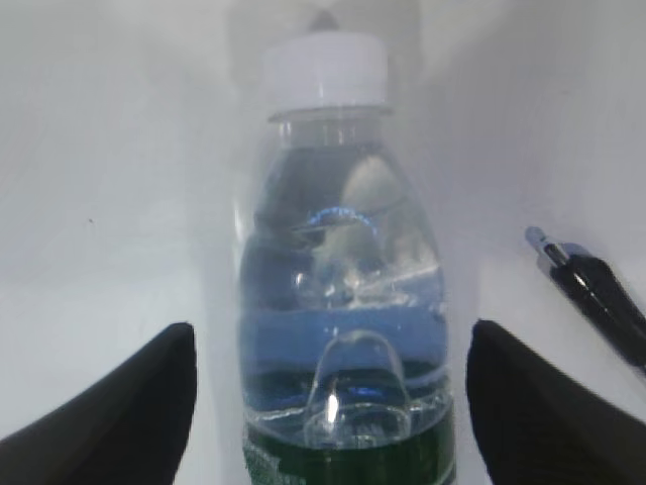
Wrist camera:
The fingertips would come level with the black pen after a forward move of 47 mm.
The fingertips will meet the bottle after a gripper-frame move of 4 mm to the right, 8 mm down and 8 mm back.
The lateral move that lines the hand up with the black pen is 83 mm to the right.
